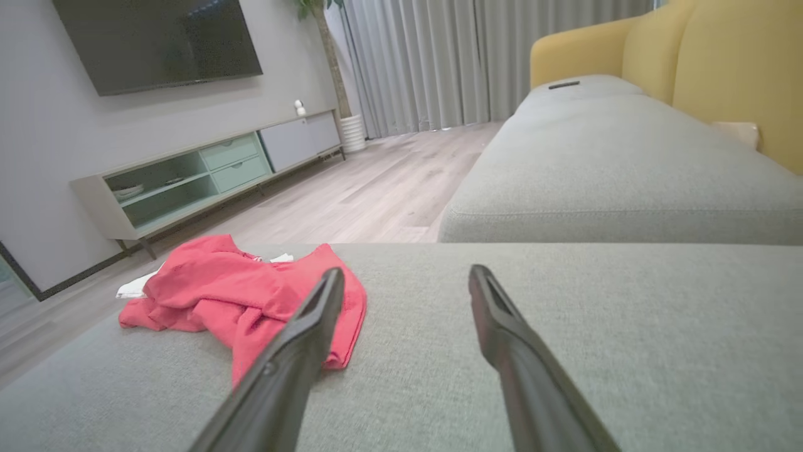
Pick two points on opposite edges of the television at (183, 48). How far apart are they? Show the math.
Real size ≈ 116.0 cm
Edges: (75, 48), (253, 48)
Size in the image = 253 - 75 = 178 px
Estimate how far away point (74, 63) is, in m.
1.525
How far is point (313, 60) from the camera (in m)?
3.081
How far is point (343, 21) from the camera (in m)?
3.402
